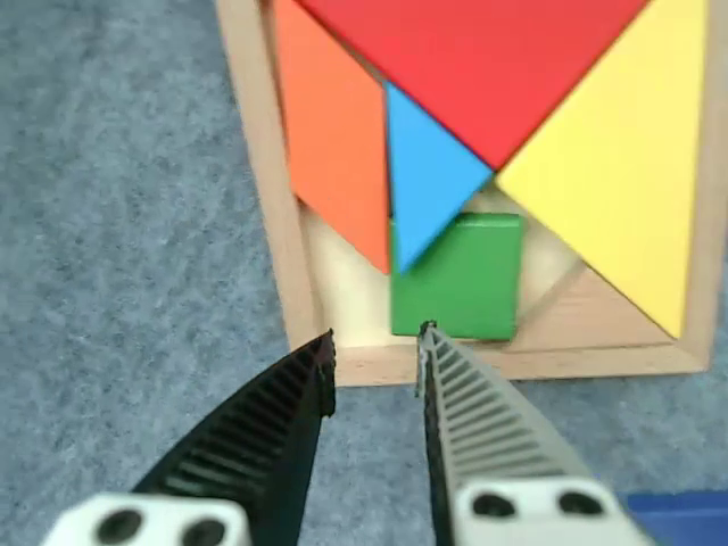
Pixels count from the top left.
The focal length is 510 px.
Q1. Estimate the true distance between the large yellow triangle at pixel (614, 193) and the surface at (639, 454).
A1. roughly 9.1 cm

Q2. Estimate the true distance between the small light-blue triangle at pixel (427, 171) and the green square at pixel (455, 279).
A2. roughly 3.1 cm

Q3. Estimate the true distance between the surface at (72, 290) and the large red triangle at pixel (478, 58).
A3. roughly 13.6 cm

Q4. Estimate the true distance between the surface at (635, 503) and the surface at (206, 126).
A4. roughly 17.8 cm

